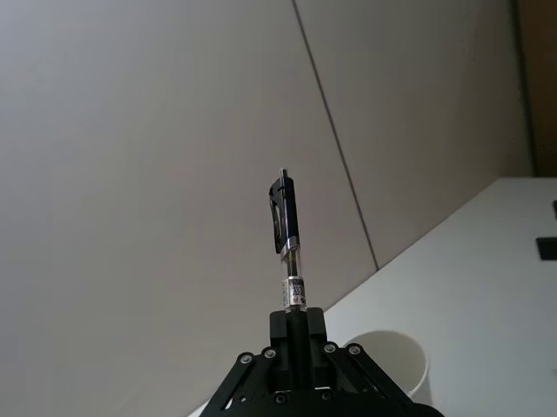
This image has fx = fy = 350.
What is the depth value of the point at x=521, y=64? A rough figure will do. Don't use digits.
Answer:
Eighty-two centimetres.
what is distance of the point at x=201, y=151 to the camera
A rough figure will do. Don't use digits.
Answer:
Forty-seven centimetres.
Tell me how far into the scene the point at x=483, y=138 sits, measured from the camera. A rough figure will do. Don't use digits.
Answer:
Seventy-seven centimetres.
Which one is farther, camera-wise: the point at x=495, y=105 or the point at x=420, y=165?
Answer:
The point at x=495, y=105.
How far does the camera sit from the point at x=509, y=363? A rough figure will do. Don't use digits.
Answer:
Thirty-nine centimetres.
